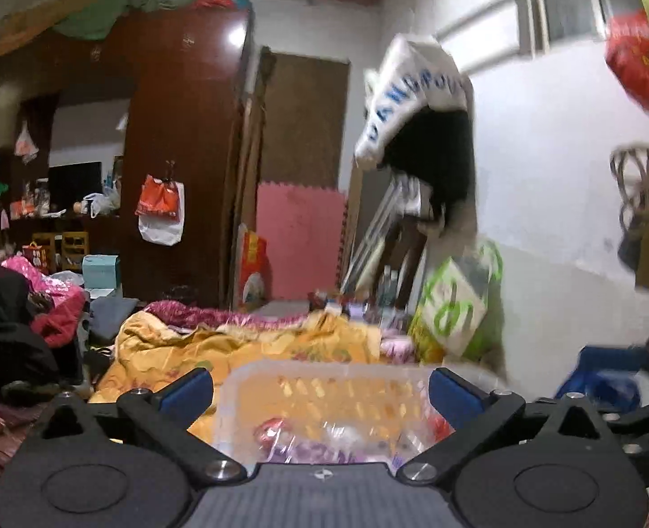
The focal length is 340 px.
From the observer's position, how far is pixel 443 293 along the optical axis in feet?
3.46

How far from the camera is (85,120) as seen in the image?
2.22m

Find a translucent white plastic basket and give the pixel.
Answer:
(248, 380)

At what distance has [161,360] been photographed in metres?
0.91

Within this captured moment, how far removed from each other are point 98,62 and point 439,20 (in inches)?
93.11

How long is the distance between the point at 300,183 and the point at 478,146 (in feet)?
5.94

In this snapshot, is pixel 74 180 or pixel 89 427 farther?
pixel 74 180

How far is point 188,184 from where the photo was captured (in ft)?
7.03

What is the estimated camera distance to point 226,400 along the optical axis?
0.775ft

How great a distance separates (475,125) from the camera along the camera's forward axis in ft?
3.98

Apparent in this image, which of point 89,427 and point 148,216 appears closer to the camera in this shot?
point 89,427

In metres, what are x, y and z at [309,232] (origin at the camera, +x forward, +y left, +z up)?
(2.808, 0.122, 0.268)

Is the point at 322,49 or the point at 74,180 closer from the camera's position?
the point at 74,180

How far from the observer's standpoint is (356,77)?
263.9 cm

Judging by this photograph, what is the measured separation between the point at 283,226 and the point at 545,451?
9.001 ft

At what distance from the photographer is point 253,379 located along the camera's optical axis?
286 mm

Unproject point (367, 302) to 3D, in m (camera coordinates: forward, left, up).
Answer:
(1.760, -0.227, -0.201)

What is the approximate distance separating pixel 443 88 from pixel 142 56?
6.761 ft
